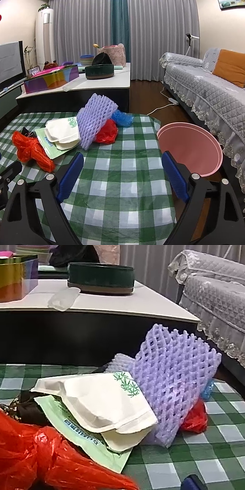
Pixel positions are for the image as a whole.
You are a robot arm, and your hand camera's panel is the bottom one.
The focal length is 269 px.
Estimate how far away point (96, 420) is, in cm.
24.4
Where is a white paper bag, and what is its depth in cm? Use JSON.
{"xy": [107, 406], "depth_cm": 25.9}
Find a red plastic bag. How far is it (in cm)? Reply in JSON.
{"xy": [38, 461], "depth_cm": 20.1}
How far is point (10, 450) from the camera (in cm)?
18.9
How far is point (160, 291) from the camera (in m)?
2.141
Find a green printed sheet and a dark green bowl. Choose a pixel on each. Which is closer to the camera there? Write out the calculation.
Green printed sheet: at (81, 433), depth: about 24.4 cm
Dark green bowl: at (101, 278), depth: about 48.1 cm
Comparison: 24.4 < 48.1
Closer to the camera: green printed sheet
